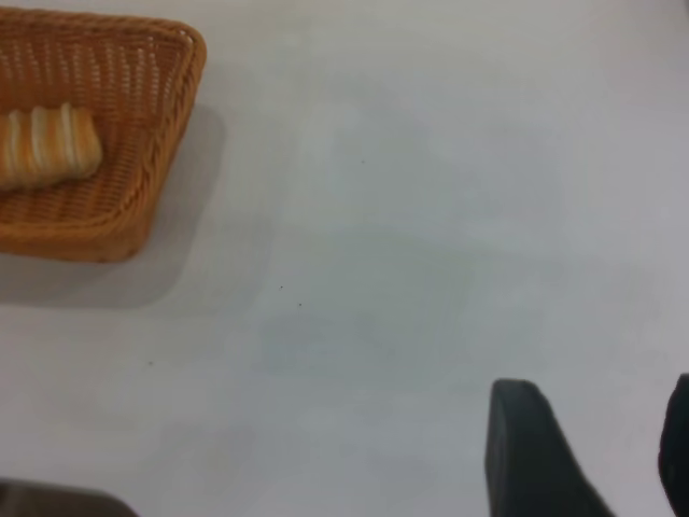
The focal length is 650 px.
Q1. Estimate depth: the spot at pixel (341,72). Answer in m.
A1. 0.593 m

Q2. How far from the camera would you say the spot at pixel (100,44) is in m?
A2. 0.502 m

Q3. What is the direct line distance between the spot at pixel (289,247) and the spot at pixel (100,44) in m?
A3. 0.211 m

